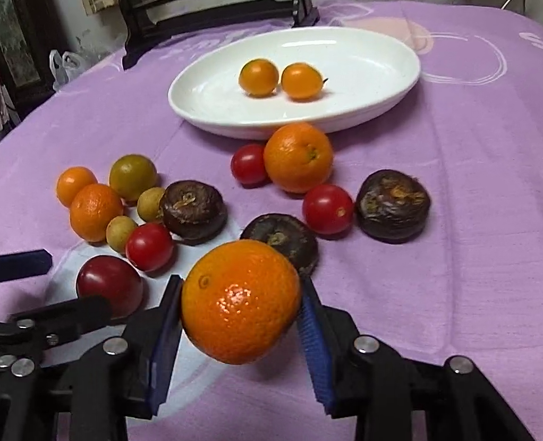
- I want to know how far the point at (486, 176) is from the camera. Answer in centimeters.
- 18.9cm.
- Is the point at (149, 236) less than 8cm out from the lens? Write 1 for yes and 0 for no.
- 0
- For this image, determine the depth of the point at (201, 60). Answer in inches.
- 14.1in.
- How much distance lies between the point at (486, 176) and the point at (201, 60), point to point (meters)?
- 0.332m.
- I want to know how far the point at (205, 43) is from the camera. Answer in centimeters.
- 49.6cm.
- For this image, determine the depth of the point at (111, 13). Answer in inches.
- 44.9in.
